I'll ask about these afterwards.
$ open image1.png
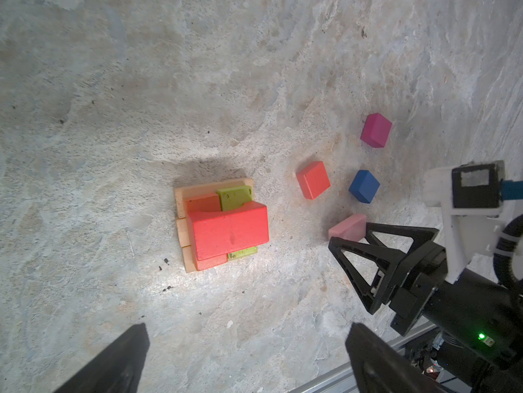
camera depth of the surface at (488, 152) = 456 mm
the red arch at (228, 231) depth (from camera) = 163 mm
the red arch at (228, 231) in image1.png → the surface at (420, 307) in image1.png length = 185 mm
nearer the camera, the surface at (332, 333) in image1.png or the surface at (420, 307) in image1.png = the surface at (420, 307) in image1.png
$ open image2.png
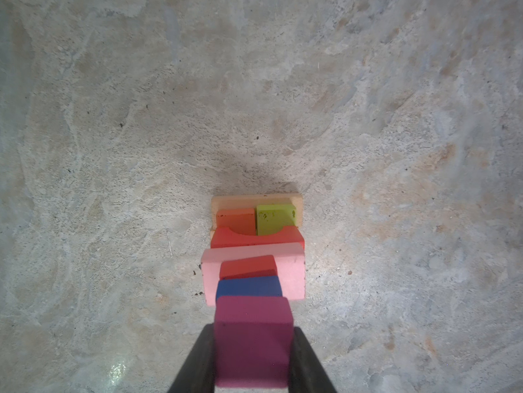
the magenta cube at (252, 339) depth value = 74 mm
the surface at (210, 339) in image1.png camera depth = 237 mm
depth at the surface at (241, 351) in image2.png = 74 mm
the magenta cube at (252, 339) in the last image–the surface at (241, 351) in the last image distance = 5 mm
